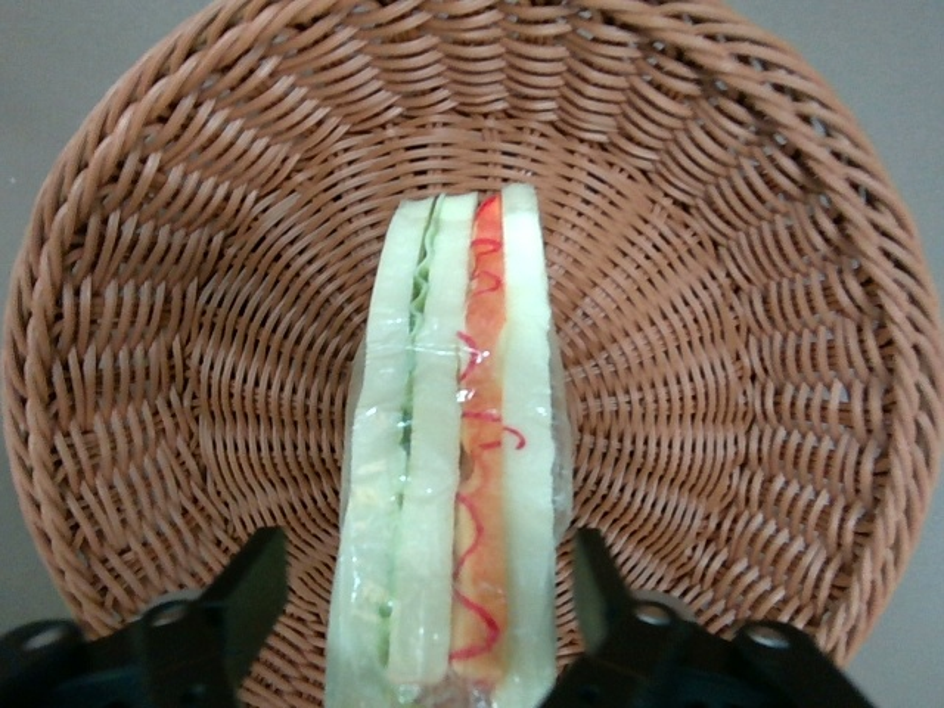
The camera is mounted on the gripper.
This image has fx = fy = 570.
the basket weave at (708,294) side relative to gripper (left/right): right
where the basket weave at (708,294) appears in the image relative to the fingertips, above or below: above
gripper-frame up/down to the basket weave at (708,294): 69 mm up
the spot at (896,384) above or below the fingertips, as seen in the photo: above
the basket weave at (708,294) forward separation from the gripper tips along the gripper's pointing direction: 56 mm
